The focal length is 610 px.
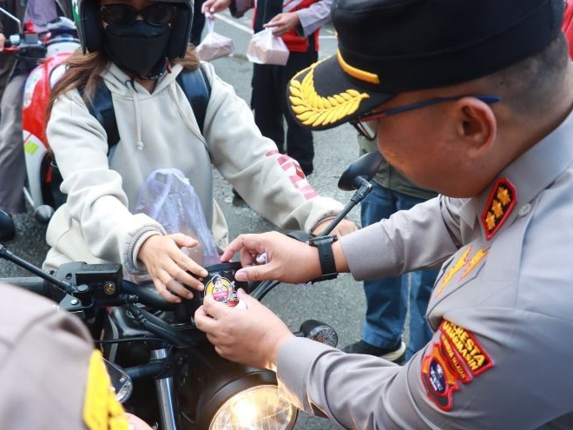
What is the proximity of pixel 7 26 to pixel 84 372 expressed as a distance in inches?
171

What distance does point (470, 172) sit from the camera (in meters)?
1.25

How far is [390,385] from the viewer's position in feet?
4.32

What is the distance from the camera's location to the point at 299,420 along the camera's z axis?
298cm

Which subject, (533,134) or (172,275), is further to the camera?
(172,275)

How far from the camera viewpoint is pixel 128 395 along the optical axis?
1.34m

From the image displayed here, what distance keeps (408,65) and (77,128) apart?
124cm

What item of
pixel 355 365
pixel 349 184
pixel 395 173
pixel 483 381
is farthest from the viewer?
pixel 395 173

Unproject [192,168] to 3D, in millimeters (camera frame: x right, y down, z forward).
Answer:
(-341, -170, 2210)

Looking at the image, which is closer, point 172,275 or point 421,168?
point 421,168

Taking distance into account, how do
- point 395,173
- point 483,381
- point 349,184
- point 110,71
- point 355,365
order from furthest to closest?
point 395,173 → point 110,71 → point 349,184 → point 355,365 → point 483,381

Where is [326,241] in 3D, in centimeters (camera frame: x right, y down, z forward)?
(11, 8, 177)

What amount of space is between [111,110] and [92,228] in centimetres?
49

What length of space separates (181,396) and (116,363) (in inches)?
12.4

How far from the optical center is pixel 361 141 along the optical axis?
3.00 metres

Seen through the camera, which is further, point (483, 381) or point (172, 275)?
point (172, 275)

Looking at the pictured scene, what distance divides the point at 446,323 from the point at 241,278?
1.92 ft

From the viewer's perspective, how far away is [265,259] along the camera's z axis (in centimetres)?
173

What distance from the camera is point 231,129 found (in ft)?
7.30

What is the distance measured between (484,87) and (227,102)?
129 centimetres

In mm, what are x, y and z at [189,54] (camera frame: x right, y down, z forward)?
(-371, -615, 2338)

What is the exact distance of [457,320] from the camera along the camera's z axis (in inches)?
45.8

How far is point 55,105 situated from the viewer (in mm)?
2067
